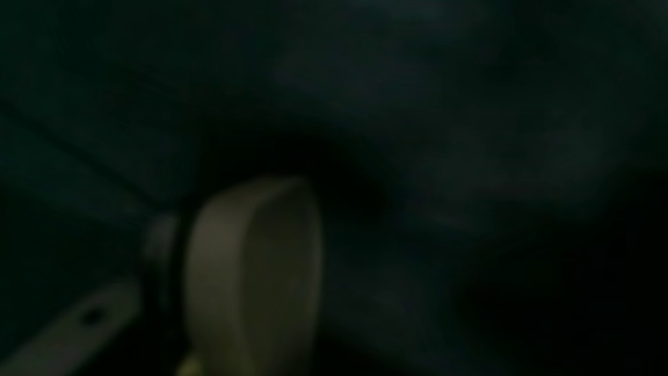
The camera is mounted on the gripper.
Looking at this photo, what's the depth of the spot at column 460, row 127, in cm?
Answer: 10.7
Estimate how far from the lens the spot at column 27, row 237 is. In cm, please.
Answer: 13.9
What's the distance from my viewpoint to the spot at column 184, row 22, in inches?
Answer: 4.8
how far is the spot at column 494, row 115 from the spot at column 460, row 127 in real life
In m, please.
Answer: 0.006
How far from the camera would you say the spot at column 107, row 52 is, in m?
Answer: 0.127
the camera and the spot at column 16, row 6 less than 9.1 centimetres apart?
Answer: no
